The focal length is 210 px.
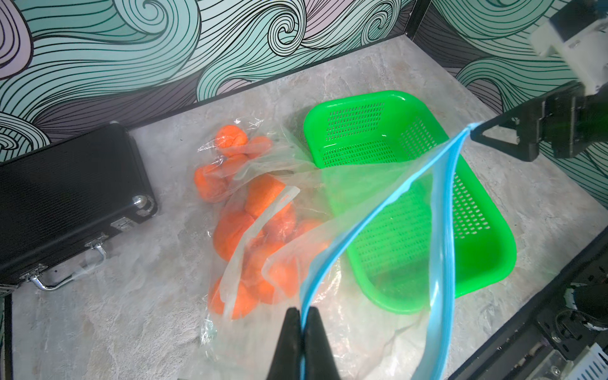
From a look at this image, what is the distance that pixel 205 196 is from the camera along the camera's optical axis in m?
0.41

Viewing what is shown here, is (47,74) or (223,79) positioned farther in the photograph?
(223,79)

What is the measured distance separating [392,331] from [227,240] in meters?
0.31

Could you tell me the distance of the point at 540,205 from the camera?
18.58 inches

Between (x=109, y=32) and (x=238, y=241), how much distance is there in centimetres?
45.3

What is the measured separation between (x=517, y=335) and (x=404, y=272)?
0.670 feet

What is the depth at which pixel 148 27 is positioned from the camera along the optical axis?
0.42 meters

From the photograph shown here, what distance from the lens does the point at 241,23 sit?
19.48 inches

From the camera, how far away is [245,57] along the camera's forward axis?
1.825 feet

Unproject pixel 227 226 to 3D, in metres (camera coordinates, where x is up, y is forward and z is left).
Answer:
(-0.047, 0.326, 0.111)

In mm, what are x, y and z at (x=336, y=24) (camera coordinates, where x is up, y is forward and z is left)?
(455, 610, -104)

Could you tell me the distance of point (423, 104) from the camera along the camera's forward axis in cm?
44.8

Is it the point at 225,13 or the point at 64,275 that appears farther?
the point at 225,13

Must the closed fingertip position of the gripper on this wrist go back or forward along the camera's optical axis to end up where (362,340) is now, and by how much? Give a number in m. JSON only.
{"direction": "forward", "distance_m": 0.257}

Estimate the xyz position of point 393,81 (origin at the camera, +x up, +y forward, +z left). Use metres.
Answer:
(0.308, 0.625, -0.273)

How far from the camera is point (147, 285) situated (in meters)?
0.37

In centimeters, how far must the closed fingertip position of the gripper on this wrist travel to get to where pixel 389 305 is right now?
25.1

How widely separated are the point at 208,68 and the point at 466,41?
2.437 ft

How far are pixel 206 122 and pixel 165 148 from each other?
0.11 metres

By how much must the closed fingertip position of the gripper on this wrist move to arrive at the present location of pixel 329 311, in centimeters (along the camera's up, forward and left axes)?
(-13.9, 27.1, -5.1)

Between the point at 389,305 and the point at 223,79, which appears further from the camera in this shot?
the point at 223,79

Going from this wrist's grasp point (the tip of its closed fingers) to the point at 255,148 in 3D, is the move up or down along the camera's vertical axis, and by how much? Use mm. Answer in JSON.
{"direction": "up", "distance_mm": 136}

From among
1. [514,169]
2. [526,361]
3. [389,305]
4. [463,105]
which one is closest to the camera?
[389,305]

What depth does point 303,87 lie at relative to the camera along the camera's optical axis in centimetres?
59.8

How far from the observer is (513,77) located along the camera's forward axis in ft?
1.89

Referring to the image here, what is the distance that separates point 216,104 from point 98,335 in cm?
49.4

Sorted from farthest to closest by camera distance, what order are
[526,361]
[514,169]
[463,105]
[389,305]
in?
[463,105]
[514,169]
[526,361]
[389,305]
